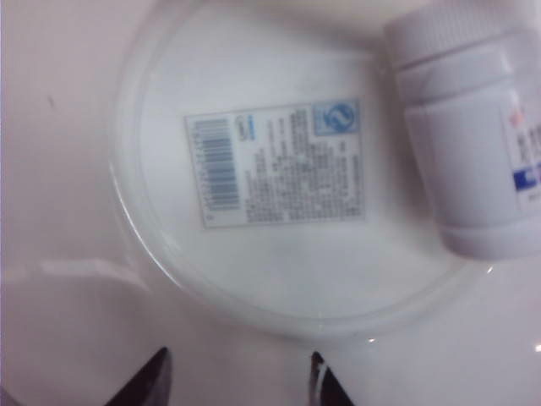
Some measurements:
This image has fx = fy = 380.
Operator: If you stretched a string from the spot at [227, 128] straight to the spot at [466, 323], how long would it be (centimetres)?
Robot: roughly 10.8 centimetres
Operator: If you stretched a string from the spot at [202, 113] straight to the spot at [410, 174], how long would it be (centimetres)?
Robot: roughly 7.1 centimetres
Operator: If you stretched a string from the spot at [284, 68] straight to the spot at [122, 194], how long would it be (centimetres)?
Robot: roughly 7.5 centimetres
